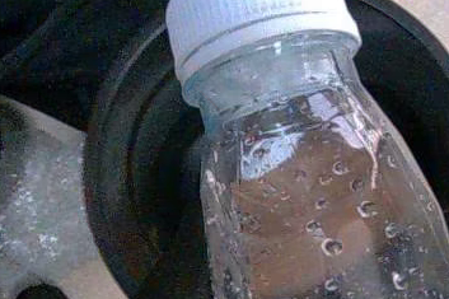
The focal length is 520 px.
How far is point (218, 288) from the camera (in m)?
0.076
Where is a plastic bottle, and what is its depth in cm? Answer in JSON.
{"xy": [327, 270], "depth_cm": 7.1}
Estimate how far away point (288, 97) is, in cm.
7.8
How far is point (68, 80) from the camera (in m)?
0.407
